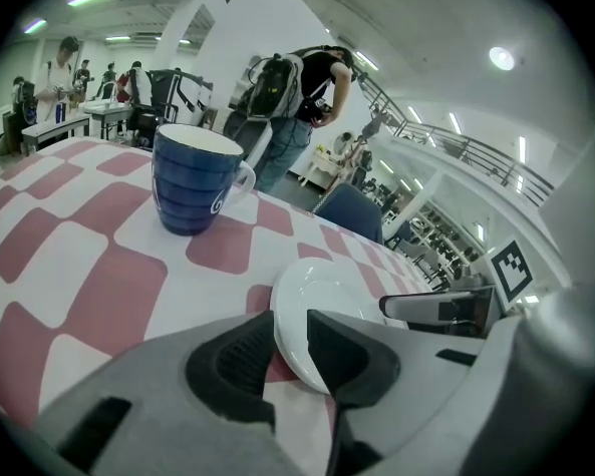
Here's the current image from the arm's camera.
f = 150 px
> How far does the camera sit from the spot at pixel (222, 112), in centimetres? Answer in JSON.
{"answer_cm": 190.0}
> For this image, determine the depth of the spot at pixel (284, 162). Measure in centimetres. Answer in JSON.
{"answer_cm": 94.2}
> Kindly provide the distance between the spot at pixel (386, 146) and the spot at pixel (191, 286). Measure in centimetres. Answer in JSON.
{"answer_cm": 602.6}
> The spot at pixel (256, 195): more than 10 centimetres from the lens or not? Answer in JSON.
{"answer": true}
